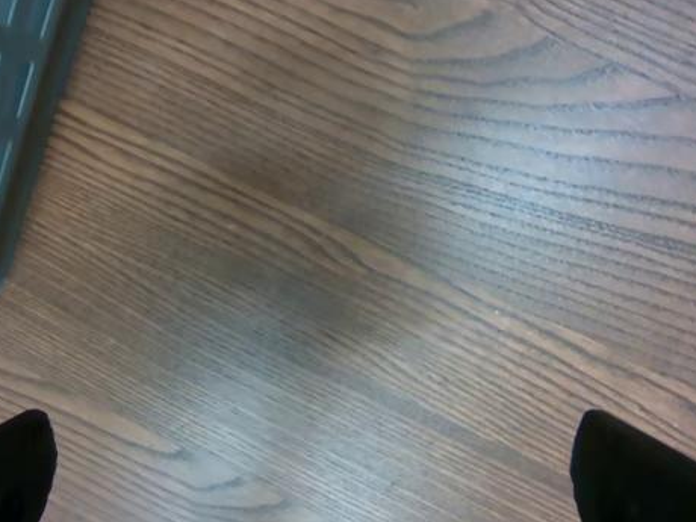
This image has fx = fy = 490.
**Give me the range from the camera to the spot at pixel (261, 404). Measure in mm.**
About 280mm

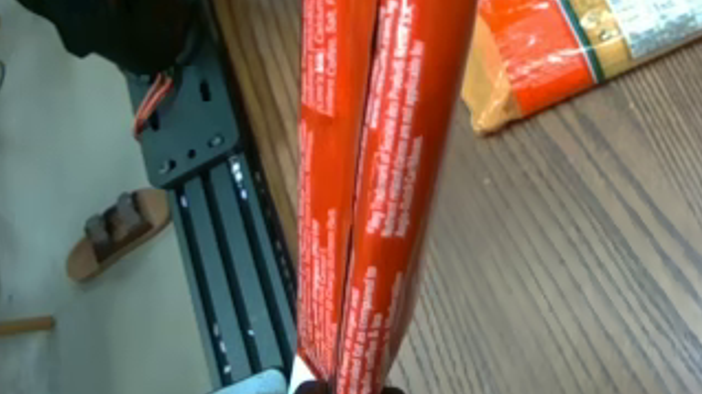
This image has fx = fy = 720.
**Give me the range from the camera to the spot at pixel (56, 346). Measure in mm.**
About 1574mm

